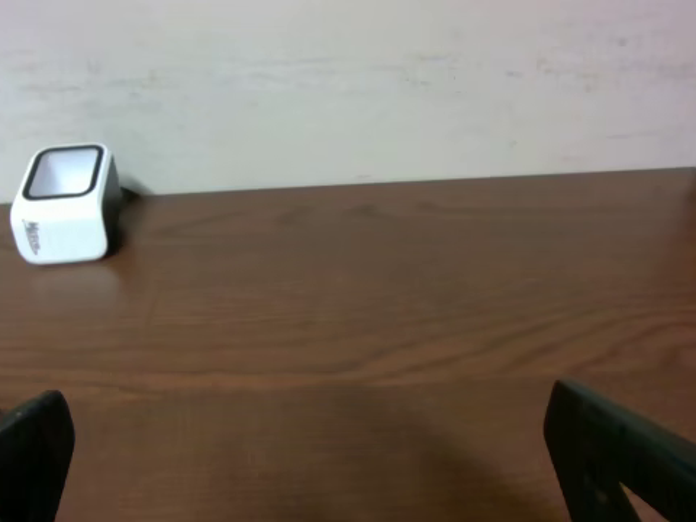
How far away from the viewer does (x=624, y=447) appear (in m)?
0.078

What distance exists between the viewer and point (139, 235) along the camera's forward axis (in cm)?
49.4

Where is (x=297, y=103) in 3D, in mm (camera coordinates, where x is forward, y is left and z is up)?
(559, 61, 188)

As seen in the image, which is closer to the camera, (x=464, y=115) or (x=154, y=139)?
(x=154, y=139)

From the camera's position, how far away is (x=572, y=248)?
48.8cm

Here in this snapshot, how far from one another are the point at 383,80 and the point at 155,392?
43.0cm

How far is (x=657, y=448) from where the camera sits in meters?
0.072

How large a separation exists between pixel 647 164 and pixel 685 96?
0.090 meters

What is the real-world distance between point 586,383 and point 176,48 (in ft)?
1.658

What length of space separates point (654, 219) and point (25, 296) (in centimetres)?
64.6

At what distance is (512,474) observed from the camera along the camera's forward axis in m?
0.271

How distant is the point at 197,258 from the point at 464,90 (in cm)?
37.6

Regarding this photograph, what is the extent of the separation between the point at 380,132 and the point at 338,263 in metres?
0.219

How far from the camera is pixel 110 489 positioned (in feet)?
0.822

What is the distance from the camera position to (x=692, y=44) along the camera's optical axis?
0.600 metres

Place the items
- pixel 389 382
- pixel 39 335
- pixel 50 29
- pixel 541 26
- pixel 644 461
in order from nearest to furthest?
pixel 644 461 → pixel 389 382 → pixel 39 335 → pixel 50 29 → pixel 541 26

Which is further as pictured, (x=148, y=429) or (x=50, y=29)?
(x=50, y=29)

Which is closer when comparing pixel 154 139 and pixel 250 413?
pixel 250 413

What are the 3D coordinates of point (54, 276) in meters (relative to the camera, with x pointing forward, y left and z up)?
(0.425, 0.283, -0.015)

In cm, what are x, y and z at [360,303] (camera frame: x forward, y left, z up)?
(40.1, -0.9, -3.6)

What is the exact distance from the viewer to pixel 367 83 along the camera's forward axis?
560mm

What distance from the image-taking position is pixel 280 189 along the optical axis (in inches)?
23.79

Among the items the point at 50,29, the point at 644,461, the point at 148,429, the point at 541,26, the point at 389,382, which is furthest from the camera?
the point at 541,26
